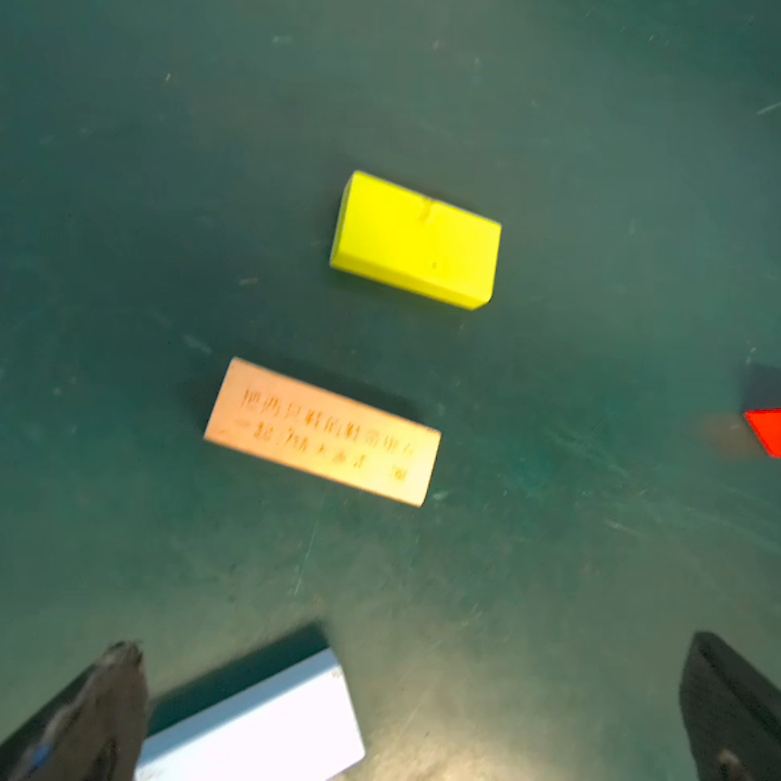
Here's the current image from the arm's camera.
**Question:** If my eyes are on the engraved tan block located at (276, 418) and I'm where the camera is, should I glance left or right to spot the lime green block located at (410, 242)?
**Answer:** Right

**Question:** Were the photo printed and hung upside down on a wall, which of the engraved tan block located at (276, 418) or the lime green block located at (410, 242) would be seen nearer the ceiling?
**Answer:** The engraved tan block

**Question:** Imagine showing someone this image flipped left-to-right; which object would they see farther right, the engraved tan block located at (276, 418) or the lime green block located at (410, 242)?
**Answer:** The engraved tan block

